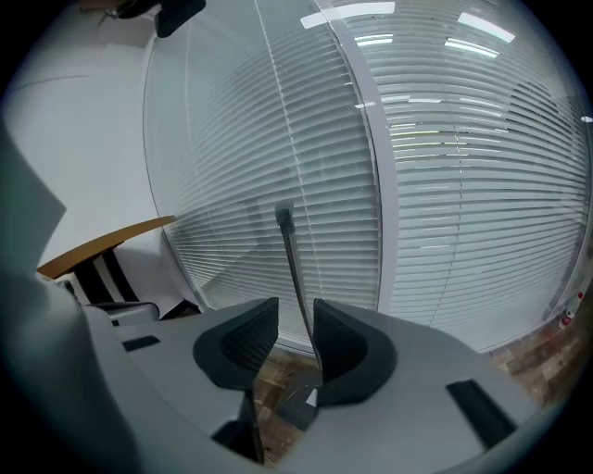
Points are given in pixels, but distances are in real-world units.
[INFO] the point at x=272, y=111 → the point at x=366, y=287 length: 42.2 cm
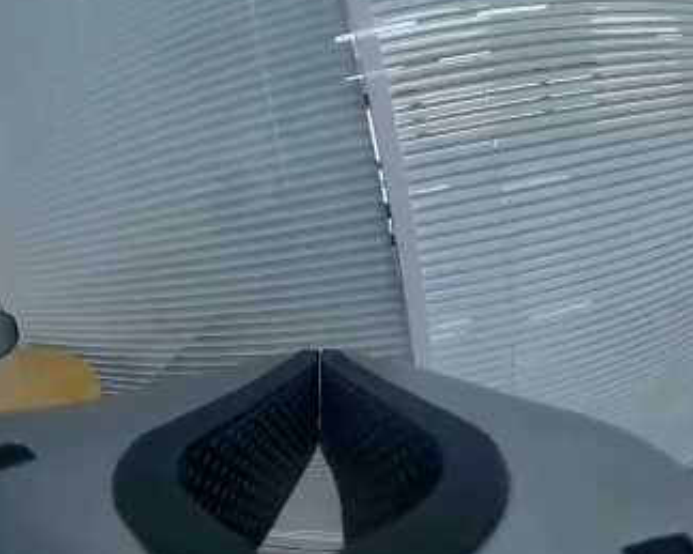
[INFO] the point at x=422, y=294 → the point at x=304, y=291 length: 16.9 cm
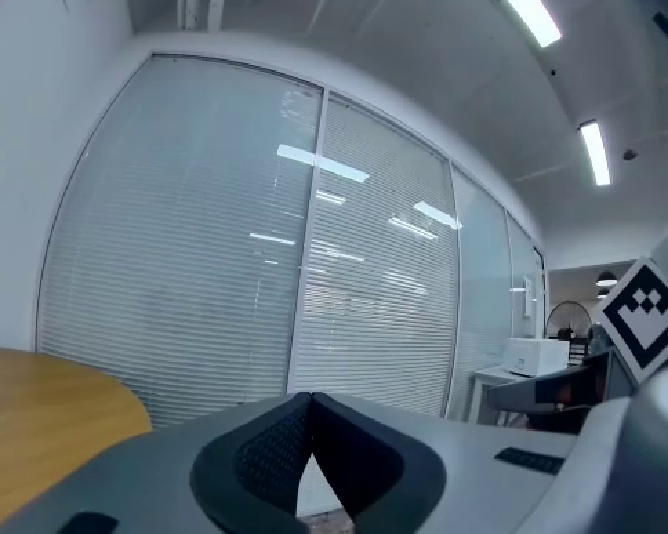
[INFO] the point at x=428, y=348 → the point at x=214, y=146 length: 128.1 cm
